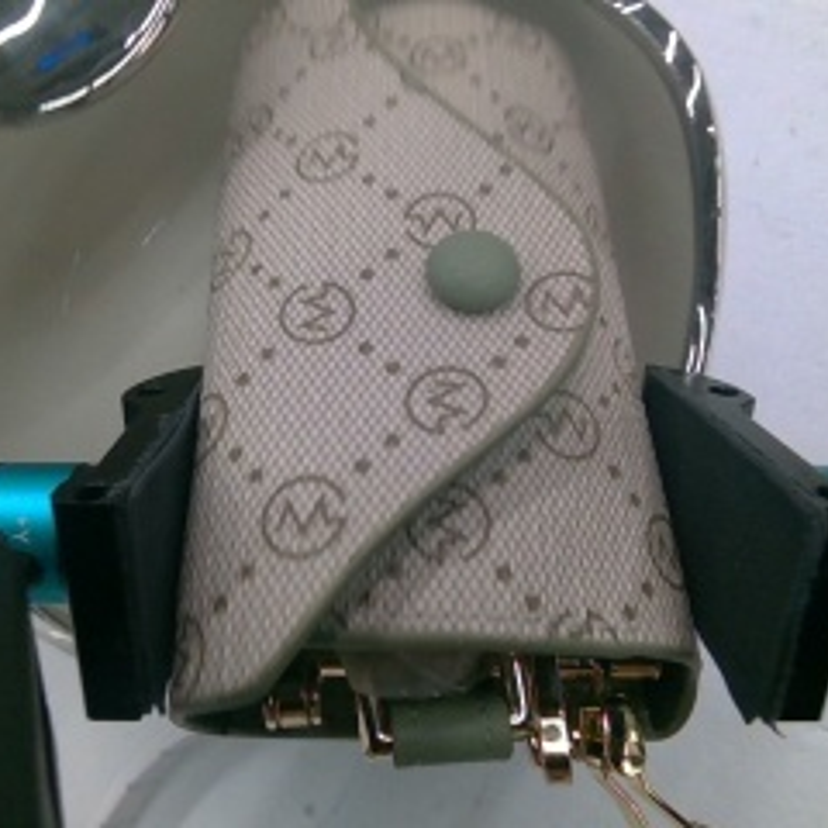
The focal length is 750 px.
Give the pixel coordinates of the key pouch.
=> (426, 429)
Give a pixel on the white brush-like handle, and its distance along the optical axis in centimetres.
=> I can't find the white brush-like handle in this picture.
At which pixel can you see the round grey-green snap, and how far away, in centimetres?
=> (470, 274), 9.1 cm
